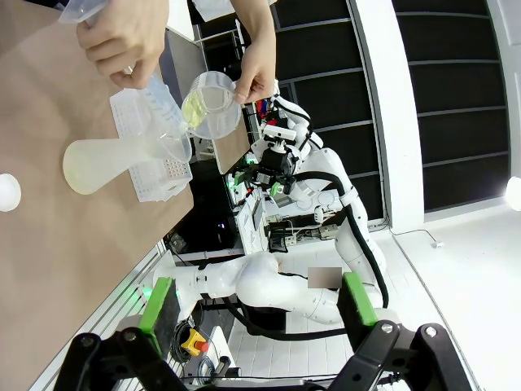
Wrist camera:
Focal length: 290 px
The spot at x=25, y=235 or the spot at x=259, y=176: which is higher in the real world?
the spot at x=259, y=176
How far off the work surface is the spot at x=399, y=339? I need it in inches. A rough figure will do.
approx. 17 in
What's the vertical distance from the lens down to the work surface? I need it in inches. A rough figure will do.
approx. 16 in
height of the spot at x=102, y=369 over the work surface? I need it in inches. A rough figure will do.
approx. 12 in
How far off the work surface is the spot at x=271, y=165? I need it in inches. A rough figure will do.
approx. 13 in
